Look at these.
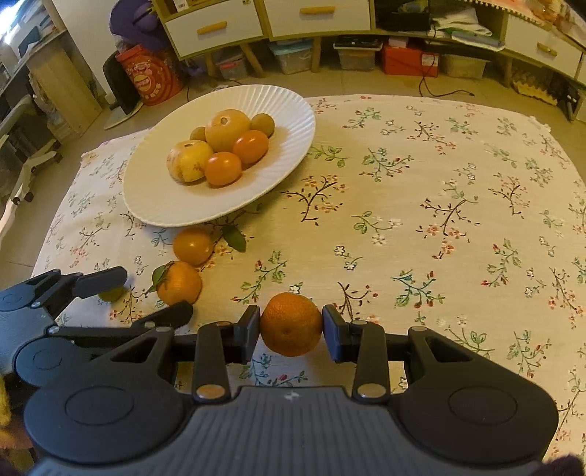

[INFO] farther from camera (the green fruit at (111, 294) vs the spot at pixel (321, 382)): The green fruit at (111, 294)
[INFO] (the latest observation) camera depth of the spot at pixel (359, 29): 707 mm
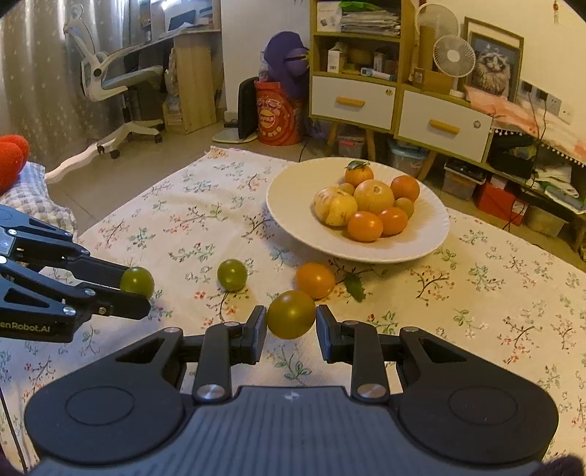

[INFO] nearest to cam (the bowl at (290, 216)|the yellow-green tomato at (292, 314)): The yellow-green tomato
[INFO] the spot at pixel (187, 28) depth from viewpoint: 1123 mm
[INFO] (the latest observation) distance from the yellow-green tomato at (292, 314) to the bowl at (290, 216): 151 mm
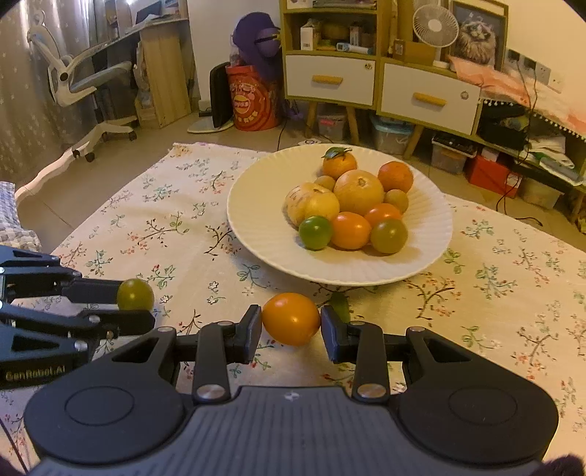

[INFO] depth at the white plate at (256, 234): 219 mm
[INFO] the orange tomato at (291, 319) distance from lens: 144 mm
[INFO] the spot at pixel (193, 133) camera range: 1320 mm
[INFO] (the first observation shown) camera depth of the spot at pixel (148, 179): 256 mm
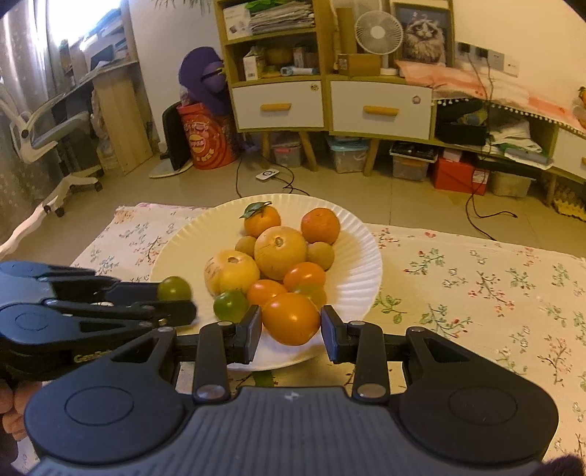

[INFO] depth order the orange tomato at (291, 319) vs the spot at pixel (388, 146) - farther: The spot at pixel (388, 146)
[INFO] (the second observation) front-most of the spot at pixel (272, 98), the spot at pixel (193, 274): The spot at pixel (193, 274)
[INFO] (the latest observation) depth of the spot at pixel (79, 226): 1100 mm
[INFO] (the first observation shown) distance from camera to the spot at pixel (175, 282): 194 mm
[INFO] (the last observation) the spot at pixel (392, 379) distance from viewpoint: 175 mm
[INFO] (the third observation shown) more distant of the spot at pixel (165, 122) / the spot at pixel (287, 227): The spot at pixel (165, 122)
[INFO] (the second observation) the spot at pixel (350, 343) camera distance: 99 mm
